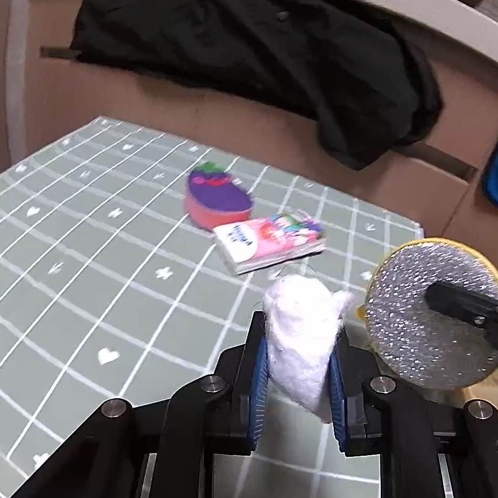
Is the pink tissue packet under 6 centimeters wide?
yes
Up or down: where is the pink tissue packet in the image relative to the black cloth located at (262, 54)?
down
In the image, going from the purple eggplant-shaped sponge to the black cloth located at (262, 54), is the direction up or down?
up
